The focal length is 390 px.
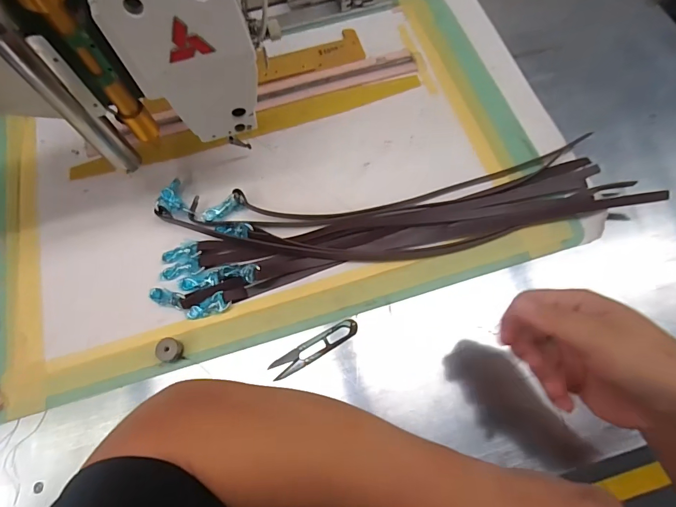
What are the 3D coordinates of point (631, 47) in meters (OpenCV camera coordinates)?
(0.417, -0.292, 0.552)

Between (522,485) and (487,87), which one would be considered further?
(487,87)

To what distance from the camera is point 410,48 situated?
1.852 ft

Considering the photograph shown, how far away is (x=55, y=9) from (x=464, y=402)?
21.92 inches

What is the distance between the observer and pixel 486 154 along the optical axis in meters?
0.50

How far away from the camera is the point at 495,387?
1.847 feet

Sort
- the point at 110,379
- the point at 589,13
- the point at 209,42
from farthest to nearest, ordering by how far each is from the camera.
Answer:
the point at 589,13, the point at 110,379, the point at 209,42

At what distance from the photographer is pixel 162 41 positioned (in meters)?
0.31

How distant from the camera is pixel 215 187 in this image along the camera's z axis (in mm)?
504

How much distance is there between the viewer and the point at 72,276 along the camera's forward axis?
46.8cm

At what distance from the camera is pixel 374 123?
52.9cm

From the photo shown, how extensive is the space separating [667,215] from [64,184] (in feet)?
2.45

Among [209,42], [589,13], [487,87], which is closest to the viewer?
[209,42]

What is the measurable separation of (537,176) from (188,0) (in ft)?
1.35

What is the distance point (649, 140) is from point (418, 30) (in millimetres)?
350

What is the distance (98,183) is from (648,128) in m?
0.72

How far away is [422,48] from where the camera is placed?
1.869ft

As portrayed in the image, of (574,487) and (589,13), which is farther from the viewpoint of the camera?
(589,13)

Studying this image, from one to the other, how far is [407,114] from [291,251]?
0.26 m

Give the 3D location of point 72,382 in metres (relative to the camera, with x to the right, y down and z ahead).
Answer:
(-0.285, 0.139, 0.417)

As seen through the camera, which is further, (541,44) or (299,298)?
(541,44)

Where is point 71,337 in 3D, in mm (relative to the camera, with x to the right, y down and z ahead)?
(-303, 95, 440)

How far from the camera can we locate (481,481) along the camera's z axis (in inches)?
11.25
